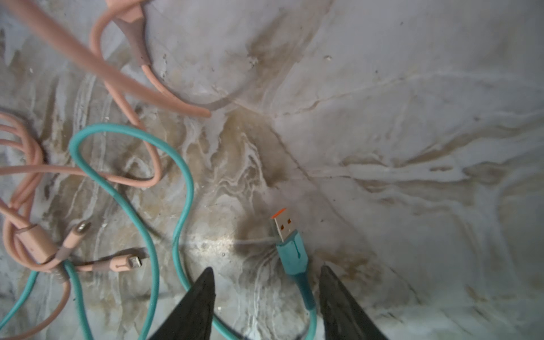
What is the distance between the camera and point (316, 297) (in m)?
0.103

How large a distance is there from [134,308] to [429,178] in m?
0.187

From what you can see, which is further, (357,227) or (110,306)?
(110,306)

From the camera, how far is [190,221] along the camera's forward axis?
0.366 ft

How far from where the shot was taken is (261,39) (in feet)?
0.307

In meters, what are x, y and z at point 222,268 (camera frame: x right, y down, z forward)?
(-0.027, 0.054, 0.111)

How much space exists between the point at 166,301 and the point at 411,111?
0.169 meters

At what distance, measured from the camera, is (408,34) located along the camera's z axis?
8.2cm

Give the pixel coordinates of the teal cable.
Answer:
[306, 297]

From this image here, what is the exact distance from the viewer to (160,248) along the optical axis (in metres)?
0.118

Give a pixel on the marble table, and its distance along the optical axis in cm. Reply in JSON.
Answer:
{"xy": [411, 117], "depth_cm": 8.5}

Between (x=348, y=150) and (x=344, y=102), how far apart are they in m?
0.021

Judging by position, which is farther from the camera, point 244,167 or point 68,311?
point 68,311

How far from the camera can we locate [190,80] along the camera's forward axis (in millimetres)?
102

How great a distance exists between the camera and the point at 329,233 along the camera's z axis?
98 mm

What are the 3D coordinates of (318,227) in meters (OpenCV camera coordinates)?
(0.026, 0.028, 0.098)

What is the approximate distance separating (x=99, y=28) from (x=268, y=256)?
15.3cm

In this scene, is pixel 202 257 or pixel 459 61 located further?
pixel 202 257

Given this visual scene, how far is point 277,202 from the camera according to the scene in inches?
3.96
